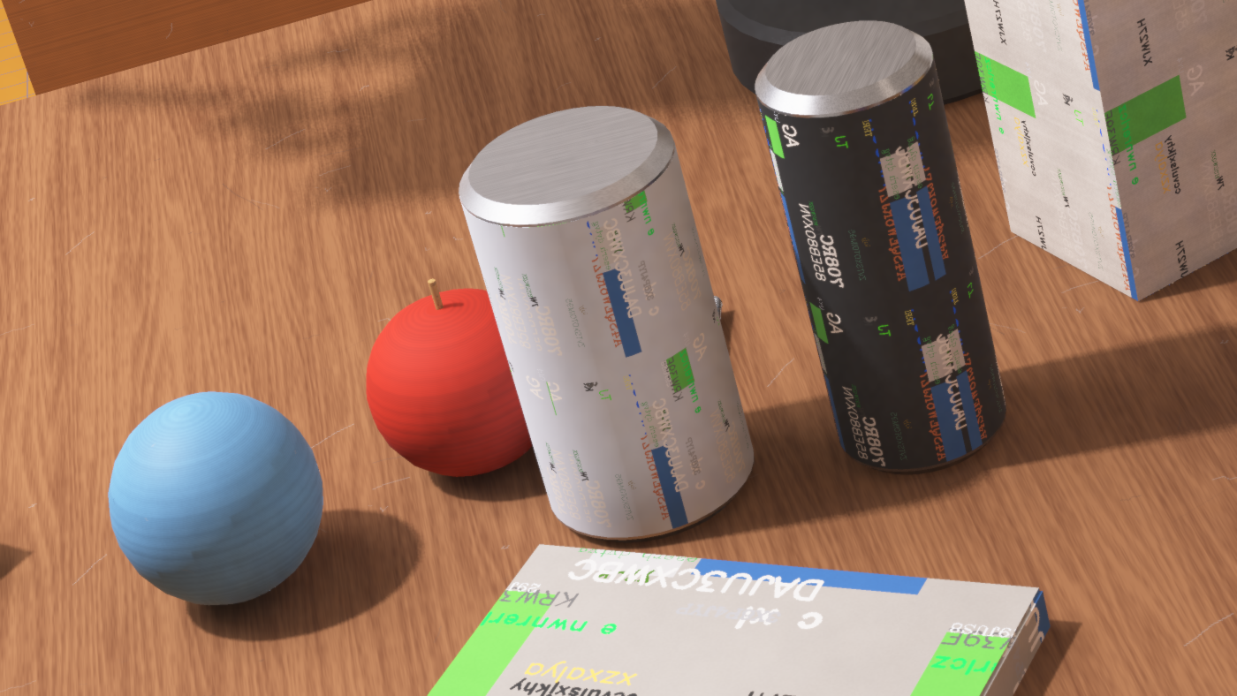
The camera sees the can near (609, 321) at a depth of 39in.
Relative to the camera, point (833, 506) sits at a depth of 41in.
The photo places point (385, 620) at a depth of 41in.
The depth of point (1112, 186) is 42in.
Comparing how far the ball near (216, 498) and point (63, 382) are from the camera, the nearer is the ball near (216, 498).
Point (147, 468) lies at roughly 41in from the camera.
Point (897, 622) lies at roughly 38in from the camera.
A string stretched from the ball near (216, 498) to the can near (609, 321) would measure 5in.
